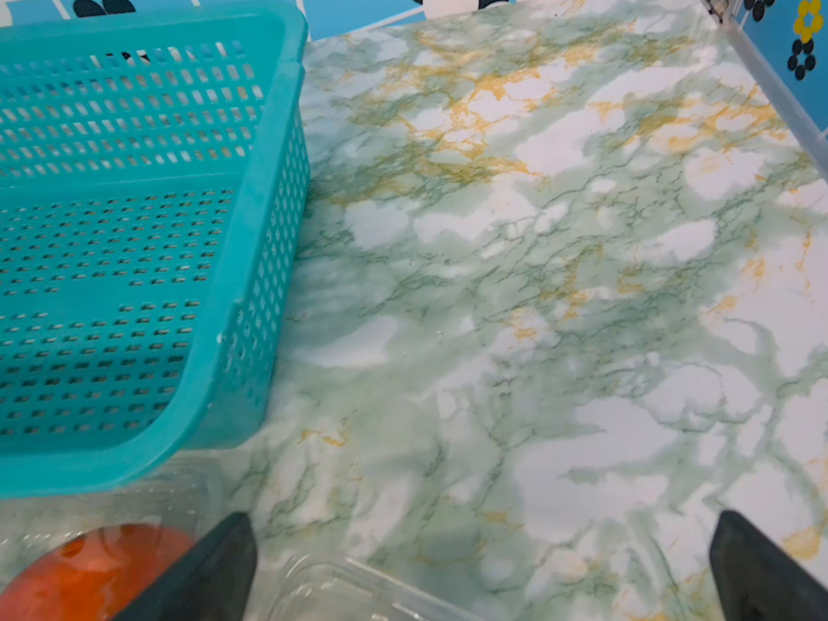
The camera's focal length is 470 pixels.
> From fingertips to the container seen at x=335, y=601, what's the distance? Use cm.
17.0 centimeters
